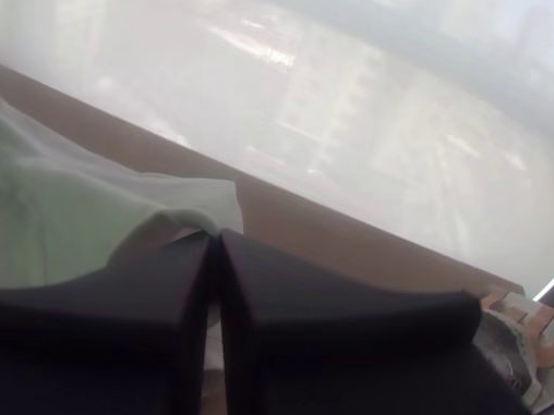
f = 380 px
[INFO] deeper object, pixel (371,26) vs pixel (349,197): Pixel (349,197).
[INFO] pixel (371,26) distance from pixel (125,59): 41.2 cm.
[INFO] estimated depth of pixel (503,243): 62.6 cm.
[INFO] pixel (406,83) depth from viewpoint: 50.5 cm.
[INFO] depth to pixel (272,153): 62.1 cm.
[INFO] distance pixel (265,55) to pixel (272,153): 16.6 cm.
